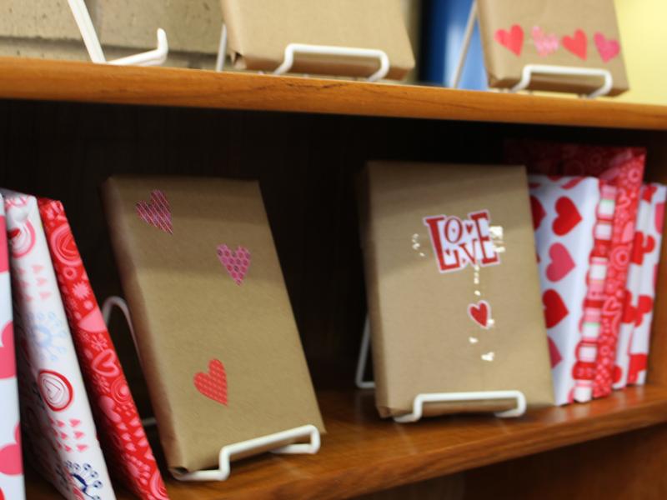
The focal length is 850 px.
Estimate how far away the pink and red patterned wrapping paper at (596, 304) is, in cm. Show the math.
Edge pixels: (606, 183), (581, 402)
Physical size ≈ 28.5 cm
Size in pixels = √((606 - 581)² + (402 - 183)²) = 220 px
Depth = focal length × physical size / size in pixels = 850 × 28.5 / 220 = 110.1 cm
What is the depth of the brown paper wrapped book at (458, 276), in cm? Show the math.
Edge pixels: (457, 164), (457, 413)
Physical size ≈ 29.5 cm
Size in pixels = 413 - 164 = 249 px
Depth = focal length × physical size / size in pixels = 850 × 29.5 / 249 = 100.7 cm
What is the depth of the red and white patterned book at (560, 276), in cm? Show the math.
Edge pixels: (564, 177), (564, 404)
Physical size ≈ 29.6 cm
Size in pixels = 404 - 177 = 227 px
Depth = focal length × physical size / size in pixels = 850 × 29.6 / 227 = 110.8 cm
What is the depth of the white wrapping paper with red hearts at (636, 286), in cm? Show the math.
Edge pixels: (654, 183), (628, 385)
Physical size ≈ 27.7 cm
Size in pixels = √((654 - 628)² + (385 - 183)²) = 204 px
Depth = focal length × physical size / size in pixels = 850 × 27.7 / 204 = 115.4 cm
